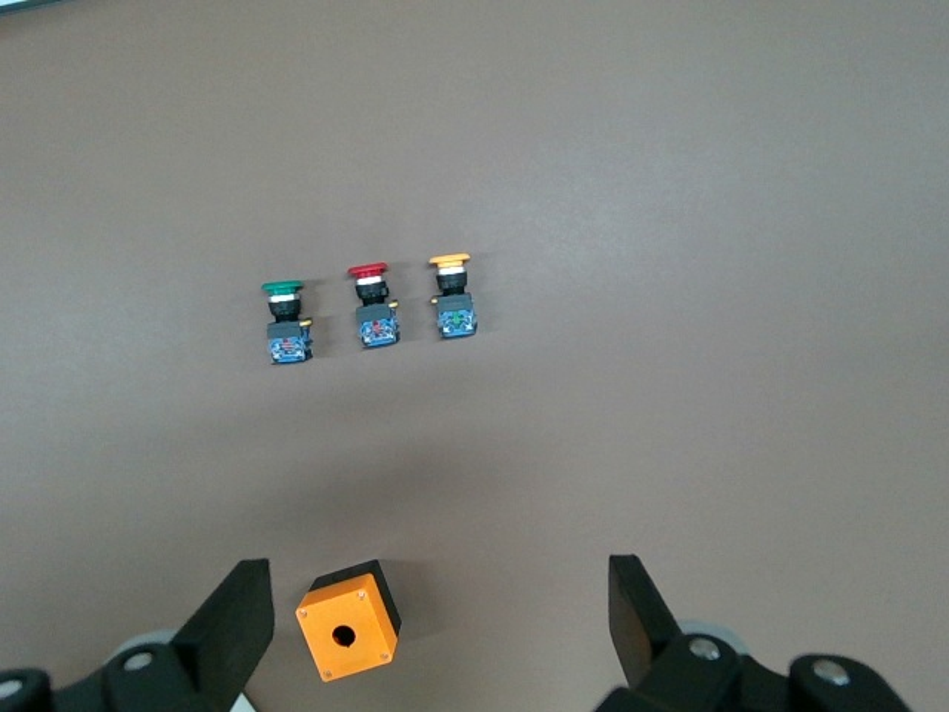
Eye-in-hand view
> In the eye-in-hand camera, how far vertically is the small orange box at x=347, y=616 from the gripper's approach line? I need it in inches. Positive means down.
9
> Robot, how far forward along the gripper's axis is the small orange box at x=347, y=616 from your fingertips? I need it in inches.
14
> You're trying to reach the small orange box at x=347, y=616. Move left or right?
left
